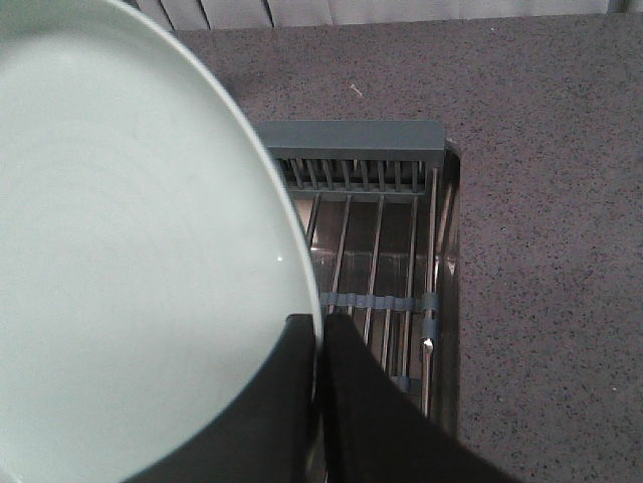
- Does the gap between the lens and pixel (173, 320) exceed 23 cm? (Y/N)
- N
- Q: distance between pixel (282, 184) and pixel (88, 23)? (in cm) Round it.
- about 7 cm
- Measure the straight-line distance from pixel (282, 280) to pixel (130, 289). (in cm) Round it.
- about 5 cm
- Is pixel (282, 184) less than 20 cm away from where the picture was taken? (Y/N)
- Y
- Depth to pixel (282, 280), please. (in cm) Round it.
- about 14 cm
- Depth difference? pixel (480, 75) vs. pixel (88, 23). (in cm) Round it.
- about 35 cm
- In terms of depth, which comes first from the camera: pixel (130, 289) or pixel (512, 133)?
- pixel (130, 289)
